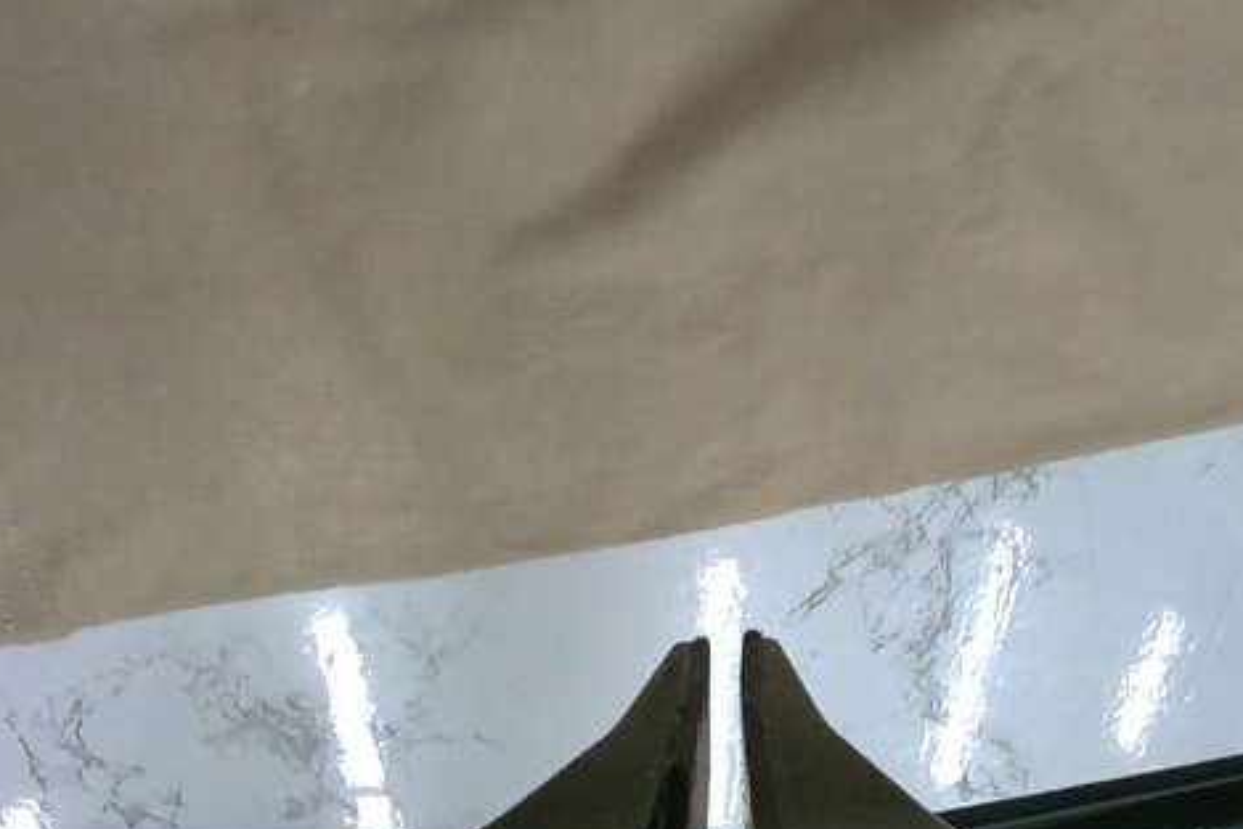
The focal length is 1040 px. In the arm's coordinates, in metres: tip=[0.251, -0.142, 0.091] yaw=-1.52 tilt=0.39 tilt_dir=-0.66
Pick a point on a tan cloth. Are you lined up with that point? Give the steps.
Tan cloth: at (332, 237)
Going straight down, the gripper lands at: (621, 408)
Gap right in the picture: about -0.048 m
Gap up in the picture: about 0.040 m
Picture right, in the arm's axes = (cos(yaw), sin(yaw)) = (cos(-1.52), sin(-1.52)) = (0.051, -0.999)
Picture up, in the arm's axes = (-sin(yaw), cos(yaw)) = (0.999, 0.051)
Move = gap right * picture right + gap up * picture up = -0.048 * (0.051, -0.999) + 0.040 * (0.999, 0.051) = (0.038, 0.050) m
New position = tip + move = (0.251, -0.142) + (0.038, 0.050) = (0.289, -0.092) m
Distance to move = sqrt(0.038^2 + 0.050^2) = 0.063 m
Lined up (within 0.02 m)? 0.063 >= 0.02, so no
